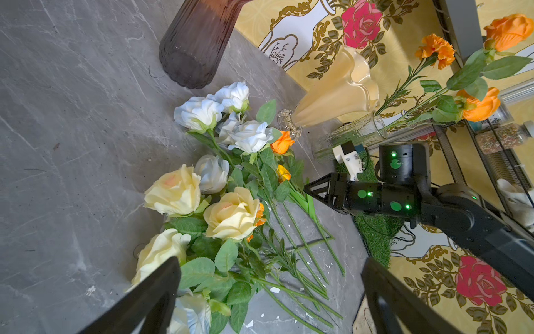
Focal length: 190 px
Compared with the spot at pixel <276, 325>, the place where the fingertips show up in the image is higher.
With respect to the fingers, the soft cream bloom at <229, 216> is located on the left.
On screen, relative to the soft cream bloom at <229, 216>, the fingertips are lower.
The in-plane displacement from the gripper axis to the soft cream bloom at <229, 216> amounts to 2.0 inches left and 3.2 inches down.
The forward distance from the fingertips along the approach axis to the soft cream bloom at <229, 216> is 4.9 inches.
